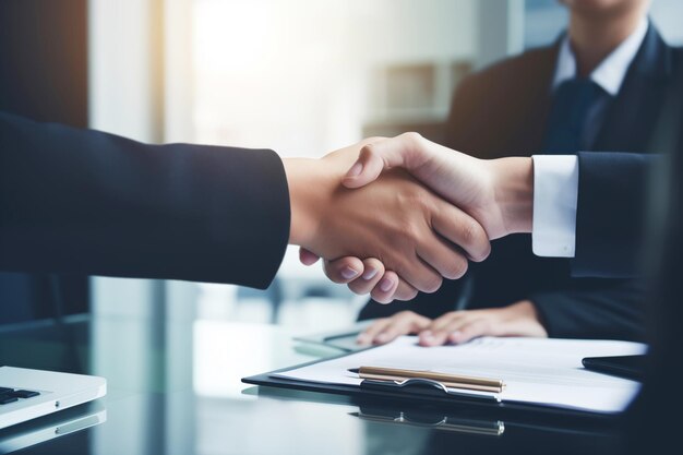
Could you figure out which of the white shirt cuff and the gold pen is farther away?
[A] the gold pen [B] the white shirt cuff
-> B
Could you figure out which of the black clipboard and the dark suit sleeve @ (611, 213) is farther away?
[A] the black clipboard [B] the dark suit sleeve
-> B
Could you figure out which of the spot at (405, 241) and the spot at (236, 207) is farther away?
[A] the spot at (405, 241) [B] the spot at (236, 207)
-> A
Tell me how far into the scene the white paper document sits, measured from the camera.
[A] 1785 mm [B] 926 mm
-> B
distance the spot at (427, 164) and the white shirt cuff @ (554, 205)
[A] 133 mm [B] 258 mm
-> A
